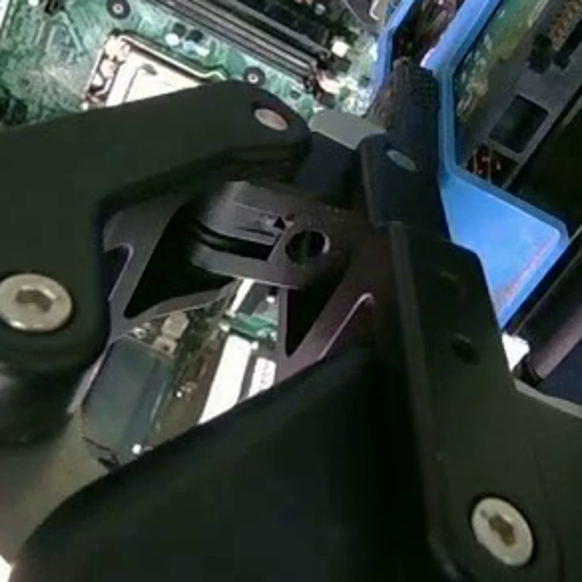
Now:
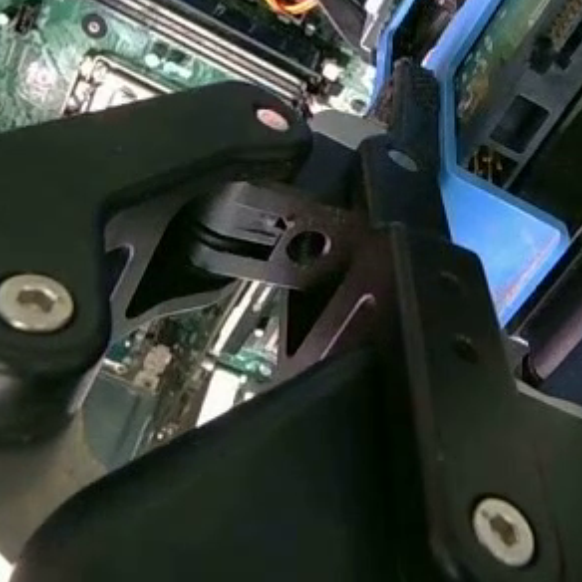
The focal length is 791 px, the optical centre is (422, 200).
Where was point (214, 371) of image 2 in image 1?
[229, 334]
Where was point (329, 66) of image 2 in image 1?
[338, 43]
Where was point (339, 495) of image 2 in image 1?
on the gripper
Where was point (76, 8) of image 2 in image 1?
out of view
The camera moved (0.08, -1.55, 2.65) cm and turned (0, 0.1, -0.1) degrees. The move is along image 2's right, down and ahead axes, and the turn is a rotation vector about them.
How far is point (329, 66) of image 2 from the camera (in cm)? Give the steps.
In image 1: (338, 43)
Lens distortion: small
With the camera's turn undone = (338, 43) rotated by (0, -0.1, 0.1) degrees = (337, 43)
Disparity in y = 43 − 66 = -23 px
Pixels from centre = 43 − 200 = -157 px
Depth = (focal length × move down − pixels from centre × move ahead) / disparity = (791 × (-1.55) − (-157) × 2.65) / (-23) = (-1226.05 − (-416.05)) / (-23) = -810 / (-23) = 35.2 cm
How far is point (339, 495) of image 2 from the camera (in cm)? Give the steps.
In image 1: it moves with the camera, so can't triangulate
Depth ≈ 6.8 cm
